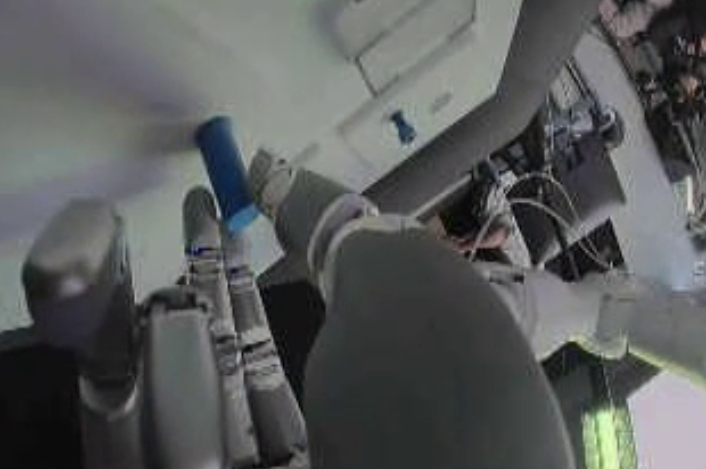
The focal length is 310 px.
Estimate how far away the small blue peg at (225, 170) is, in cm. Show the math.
Real size ~ 4.3 cm
Edges: (208, 118), (245, 228)
Apparent size = sqrt((245 - 208)**2 + (228 - 118)**2) = 116 px
Distance = focal length * real size / apparent size = 310 * 4.3 / 116 = 11.5 cm
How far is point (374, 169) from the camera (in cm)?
31.6
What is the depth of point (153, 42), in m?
0.09
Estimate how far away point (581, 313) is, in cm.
37.0
